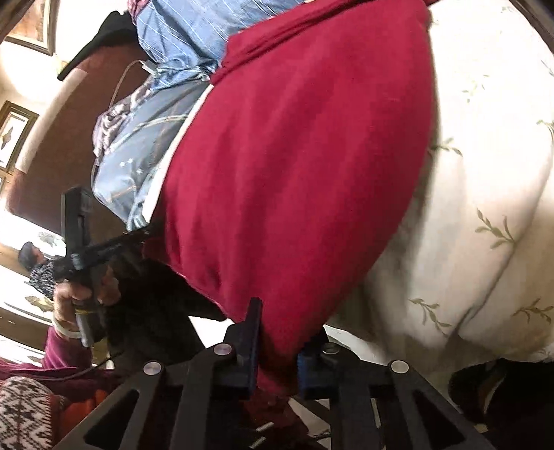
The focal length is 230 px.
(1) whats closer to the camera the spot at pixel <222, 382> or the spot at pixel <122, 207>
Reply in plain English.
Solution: The nearer to the camera, of the spot at pixel <222, 382> and the spot at pixel <122, 207>, is the spot at pixel <222, 382>.
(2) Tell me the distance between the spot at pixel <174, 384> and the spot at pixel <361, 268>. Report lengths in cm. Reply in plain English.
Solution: The spot at pixel <174, 384> and the spot at pixel <361, 268> sit about 7.7 centimeters from each other.
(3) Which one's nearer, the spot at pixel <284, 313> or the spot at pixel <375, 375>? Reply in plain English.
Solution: Comparing the spot at pixel <284, 313> and the spot at pixel <375, 375>, the smaller distance from the camera belongs to the spot at pixel <375, 375>.
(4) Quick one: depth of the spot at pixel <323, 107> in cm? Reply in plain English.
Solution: The depth at the spot at pixel <323, 107> is 11.5 centimeters.
